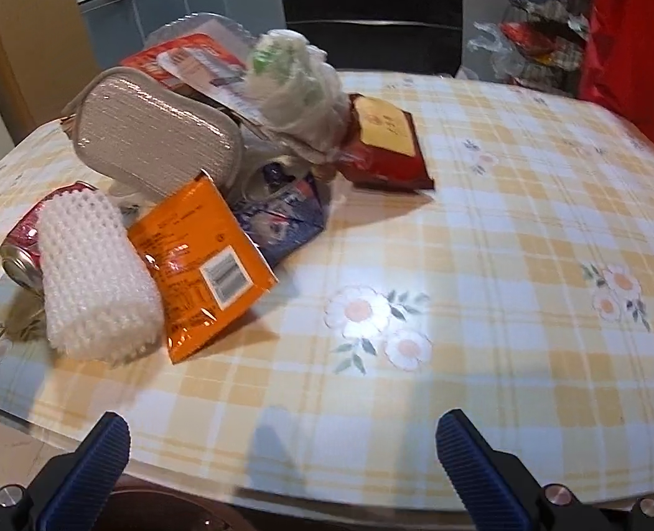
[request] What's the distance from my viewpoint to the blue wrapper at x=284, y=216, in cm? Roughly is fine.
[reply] Roughly 27cm from the viewpoint.
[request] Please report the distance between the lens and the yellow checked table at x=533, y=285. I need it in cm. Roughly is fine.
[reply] 23cm or so.
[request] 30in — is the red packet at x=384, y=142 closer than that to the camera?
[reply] yes
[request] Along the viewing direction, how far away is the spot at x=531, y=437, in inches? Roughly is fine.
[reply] Close to 6in.
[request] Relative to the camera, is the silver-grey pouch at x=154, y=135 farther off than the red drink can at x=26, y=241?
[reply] yes
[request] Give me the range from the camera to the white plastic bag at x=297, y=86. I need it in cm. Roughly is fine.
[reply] Somewhere near 23cm.
